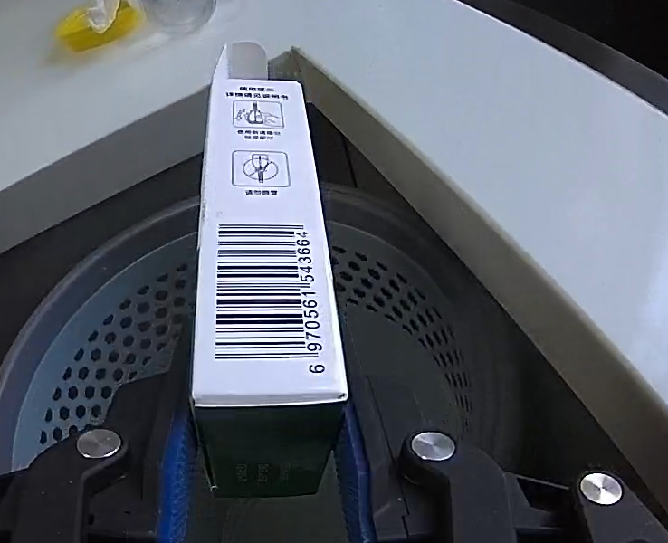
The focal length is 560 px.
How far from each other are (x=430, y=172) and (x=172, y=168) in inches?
6.46

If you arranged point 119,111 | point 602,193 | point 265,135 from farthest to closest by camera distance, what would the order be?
point 119,111 > point 602,193 > point 265,135

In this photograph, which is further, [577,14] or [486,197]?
[577,14]

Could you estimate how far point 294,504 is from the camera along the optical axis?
430mm

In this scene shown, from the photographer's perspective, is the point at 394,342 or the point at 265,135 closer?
the point at 265,135

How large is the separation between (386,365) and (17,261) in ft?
0.81

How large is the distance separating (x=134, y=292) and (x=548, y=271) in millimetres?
257

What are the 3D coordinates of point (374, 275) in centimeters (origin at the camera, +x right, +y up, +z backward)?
(2.3, -0.3, -32.3)

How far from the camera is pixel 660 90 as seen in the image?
0.642ft

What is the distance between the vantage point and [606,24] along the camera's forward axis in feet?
1.08

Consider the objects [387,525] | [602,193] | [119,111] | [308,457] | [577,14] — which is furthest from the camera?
[577,14]

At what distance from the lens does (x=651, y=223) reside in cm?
15.7

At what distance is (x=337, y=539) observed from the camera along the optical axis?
15.72 inches

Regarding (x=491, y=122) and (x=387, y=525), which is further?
(x=491, y=122)

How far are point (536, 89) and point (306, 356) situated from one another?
0.17m

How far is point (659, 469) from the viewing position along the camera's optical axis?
0.13 m

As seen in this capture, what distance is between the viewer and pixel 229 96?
0.13 metres

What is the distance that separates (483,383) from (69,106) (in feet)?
0.92

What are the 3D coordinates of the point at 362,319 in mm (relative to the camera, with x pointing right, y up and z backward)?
(19, -31, -359)

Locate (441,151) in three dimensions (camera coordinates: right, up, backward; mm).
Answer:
(40, 43, -201)

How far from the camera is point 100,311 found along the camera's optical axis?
321mm

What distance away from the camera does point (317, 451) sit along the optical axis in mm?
101
